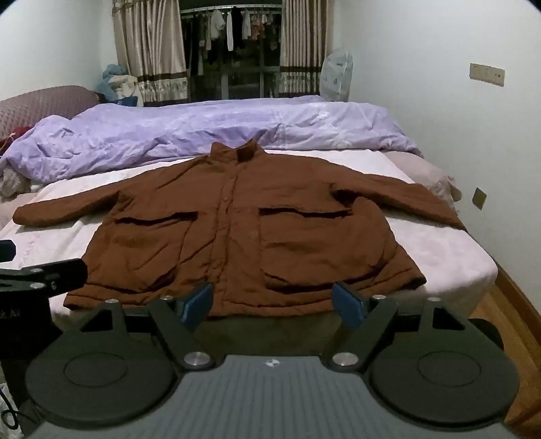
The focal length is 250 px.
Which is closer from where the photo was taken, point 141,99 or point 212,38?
point 141,99

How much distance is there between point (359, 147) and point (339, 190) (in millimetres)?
423

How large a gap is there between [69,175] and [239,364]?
1031mm

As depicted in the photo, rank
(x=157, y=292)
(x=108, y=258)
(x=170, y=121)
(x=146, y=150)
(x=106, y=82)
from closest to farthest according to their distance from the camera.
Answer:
(x=157, y=292), (x=108, y=258), (x=146, y=150), (x=170, y=121), (x=106, y=82)

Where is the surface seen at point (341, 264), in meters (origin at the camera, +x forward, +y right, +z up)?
(0.314, 0.087, -0.048)

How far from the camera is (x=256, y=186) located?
0.546 metres

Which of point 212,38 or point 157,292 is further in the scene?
point 212,38

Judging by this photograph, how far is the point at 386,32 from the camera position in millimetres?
1419

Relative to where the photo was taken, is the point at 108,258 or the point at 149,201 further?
the point at 149,201

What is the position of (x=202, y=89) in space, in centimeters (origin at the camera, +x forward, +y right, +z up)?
(319.5, -104.2, 200.6)

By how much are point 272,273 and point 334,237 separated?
0.385ft

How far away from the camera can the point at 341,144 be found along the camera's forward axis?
80.4 centimetres

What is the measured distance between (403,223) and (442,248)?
9.8cm

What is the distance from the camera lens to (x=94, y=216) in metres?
0.484

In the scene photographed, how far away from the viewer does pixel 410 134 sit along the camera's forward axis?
1491 millimetres

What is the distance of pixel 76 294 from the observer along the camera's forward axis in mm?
269

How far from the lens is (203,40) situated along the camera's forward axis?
2464 mm

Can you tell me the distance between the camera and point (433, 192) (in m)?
0.689

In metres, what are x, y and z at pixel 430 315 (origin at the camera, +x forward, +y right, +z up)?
(0.069, 0.053, -0.030)

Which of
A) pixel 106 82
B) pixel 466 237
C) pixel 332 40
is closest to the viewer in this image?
pixel 466 237

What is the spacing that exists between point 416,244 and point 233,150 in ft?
1.732

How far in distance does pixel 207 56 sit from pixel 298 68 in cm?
136.4

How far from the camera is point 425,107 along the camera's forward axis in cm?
127.0
